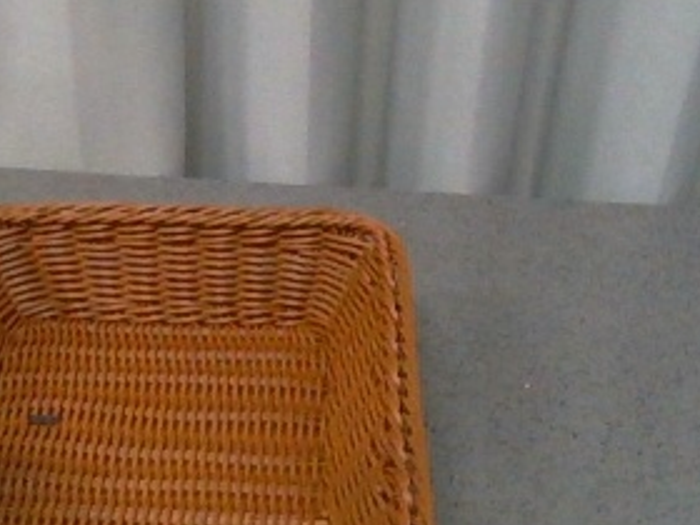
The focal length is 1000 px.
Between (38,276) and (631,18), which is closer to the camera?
(38,276)

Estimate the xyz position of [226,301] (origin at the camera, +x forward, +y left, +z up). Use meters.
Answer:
(0.545, 0.068, -0.021)

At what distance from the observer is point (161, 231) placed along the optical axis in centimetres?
53.3

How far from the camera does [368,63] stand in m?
0.706

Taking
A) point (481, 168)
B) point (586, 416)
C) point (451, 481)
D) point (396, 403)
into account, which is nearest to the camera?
point (396, 403)

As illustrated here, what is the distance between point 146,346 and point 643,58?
383 millimetres

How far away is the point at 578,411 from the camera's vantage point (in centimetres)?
52.7

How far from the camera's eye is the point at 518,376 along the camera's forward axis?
54.7cm

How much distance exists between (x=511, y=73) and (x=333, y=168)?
14.2cm

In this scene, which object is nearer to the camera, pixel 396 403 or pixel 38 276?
pixel 396 403

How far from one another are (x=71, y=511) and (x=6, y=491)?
0.033 metres

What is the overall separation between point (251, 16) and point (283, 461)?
32.5cm

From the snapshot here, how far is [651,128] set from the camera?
0.697 meters

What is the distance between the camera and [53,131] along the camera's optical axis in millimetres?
695

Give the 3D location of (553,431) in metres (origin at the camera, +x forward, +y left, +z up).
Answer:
(0.513, -0.100, -0.083)

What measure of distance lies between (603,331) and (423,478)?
231 millimetres

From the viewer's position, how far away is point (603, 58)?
0.691 metres

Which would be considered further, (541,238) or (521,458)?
(541,238)

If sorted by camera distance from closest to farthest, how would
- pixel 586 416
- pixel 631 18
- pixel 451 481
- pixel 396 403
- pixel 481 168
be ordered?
pixel 396 403 < pixel 451 481 < pixel 586 416 < pixel 631 18 < pixel 481 168

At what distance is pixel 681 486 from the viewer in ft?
1.601

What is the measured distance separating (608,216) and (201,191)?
0.926 feet

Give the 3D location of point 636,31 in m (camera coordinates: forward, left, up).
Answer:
(0.669, -0.186, 0.153)

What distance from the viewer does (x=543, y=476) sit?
1.593 ft
